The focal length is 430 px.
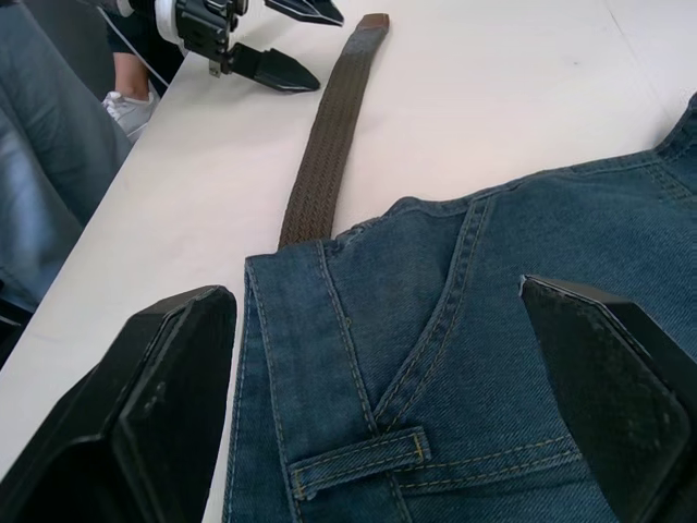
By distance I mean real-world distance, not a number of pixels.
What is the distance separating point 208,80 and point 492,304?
317mm

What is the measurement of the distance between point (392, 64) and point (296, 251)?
0.22m

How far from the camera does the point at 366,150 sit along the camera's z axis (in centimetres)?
30.2

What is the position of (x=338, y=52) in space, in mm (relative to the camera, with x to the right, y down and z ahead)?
(-8, -185, 383)

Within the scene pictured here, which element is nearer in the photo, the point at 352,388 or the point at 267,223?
the point at 352,388

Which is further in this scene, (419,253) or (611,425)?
(419,253)

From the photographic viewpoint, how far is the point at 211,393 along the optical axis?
0.261 ft

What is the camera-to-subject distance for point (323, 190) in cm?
26.5

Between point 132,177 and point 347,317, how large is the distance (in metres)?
0.21

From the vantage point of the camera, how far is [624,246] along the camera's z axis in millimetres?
209

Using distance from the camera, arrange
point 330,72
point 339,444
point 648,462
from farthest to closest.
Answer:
point 330,72
point 339,444
point 648,462

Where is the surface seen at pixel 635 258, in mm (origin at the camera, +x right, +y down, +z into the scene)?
(139, 0, 204)

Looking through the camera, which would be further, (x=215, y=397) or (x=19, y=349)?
(x=19, y=349)

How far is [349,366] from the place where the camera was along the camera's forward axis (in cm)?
18.7

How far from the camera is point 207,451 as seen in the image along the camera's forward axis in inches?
2.98

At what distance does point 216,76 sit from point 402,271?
0.25 meters

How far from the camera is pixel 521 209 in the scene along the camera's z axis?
23.5 cm

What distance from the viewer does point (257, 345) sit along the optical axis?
0.20 m

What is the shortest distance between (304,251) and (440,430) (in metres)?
0.11

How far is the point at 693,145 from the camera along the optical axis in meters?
0.24

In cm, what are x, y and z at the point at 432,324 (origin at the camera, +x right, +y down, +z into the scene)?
(3.9, 3.0, 19.4)

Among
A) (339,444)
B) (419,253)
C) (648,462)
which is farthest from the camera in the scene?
(419,253)

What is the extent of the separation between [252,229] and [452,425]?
0.541 feet
